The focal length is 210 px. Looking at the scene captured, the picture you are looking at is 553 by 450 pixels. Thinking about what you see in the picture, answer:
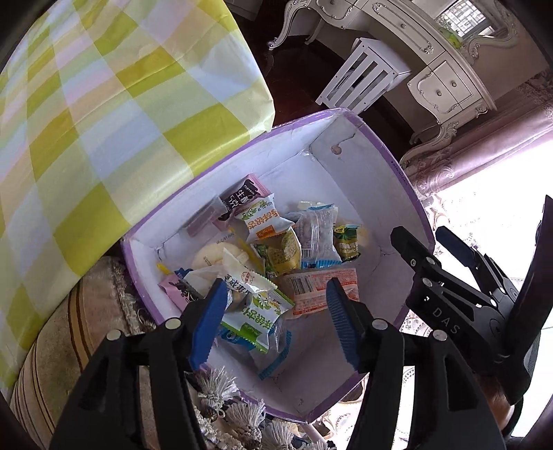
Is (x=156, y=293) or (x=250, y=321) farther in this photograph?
(x=250, y=321)

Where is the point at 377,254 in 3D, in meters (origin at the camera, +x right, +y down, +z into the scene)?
(0.179, 0.043, 0.348)

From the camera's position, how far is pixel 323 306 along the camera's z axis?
0.232 meters

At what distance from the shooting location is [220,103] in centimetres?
15.0

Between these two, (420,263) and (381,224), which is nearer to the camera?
(420,263)

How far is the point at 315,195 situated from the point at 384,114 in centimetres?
146.2

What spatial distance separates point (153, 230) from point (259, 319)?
5.25 inches

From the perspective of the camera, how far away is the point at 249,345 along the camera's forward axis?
210 millimetres

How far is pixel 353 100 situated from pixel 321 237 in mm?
982

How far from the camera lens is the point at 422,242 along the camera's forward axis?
270 mm

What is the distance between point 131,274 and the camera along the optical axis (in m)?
0.125

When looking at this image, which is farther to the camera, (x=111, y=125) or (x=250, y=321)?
(x=250, y=321)

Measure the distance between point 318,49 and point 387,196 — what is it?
65.07 inches

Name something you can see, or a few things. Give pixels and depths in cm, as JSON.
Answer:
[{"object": "brown bar", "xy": [204, 219], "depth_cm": 25.6}]

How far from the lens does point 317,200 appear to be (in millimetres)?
328

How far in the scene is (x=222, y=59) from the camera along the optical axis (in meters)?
0.142

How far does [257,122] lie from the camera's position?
6.31 inches

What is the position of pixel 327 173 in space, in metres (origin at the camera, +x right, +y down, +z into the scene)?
(0.086, -0.096, 0.346)
